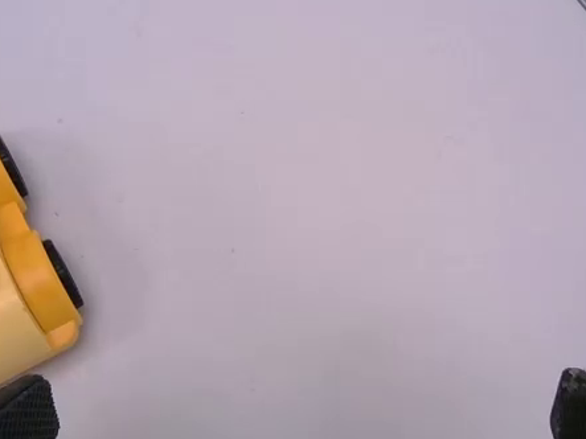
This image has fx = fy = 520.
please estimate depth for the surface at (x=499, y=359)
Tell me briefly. About 8.8 inches from the camera.
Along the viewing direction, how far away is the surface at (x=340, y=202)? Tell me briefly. 9.2 inches, roughly.
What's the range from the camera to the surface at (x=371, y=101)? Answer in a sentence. The depth is 10.2 inches.
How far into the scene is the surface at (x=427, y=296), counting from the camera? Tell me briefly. Somewhere near 8.9 inches.
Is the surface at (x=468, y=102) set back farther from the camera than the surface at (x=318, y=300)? yes
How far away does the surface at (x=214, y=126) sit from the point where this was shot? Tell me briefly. Somewhere near 9.2 inches.
